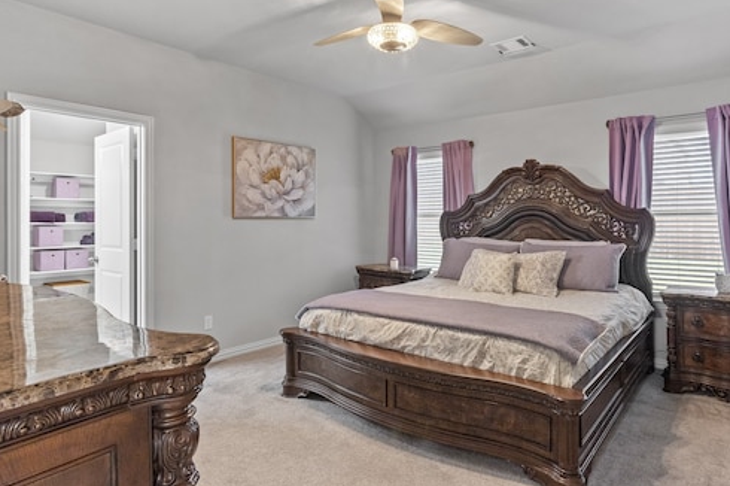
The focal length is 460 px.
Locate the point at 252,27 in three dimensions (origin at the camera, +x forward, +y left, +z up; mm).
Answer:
(3532, 842, 1633)

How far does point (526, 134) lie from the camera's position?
458cm

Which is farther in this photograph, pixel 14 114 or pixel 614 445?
pixel 614 445

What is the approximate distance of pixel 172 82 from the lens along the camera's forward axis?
13.2ft

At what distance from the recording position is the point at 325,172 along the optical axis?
208 inches

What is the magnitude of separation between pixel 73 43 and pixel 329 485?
3.45 m

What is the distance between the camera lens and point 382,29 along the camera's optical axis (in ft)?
8.38

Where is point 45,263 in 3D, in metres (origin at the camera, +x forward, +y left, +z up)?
(6.04, 3.88, -0.23)

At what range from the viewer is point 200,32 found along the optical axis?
364 centimetres

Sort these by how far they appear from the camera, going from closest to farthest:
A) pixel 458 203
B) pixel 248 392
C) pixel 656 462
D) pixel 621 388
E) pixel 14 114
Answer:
pixel 14 114 → pixel 656 462 → pixel 621 388 → pixel 248 392 → pixel 458 203

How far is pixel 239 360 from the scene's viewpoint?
4352 millimetres

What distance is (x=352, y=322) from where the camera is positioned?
3049 millimetres

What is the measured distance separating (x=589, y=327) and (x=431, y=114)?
3.31 meters

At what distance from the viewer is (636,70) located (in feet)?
12.0

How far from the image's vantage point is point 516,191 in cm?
447

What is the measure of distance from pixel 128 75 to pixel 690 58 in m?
4.42

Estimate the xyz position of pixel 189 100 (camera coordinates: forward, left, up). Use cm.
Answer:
(414, 151, 125)

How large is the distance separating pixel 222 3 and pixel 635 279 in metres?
3.84

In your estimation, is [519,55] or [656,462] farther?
[519,55]

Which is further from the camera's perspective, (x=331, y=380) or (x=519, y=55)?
(x=519, y=55)

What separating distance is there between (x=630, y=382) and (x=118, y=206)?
425 centimetres

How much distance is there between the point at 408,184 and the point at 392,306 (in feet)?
8.74

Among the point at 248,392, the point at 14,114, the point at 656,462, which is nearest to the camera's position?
the point at 14,114
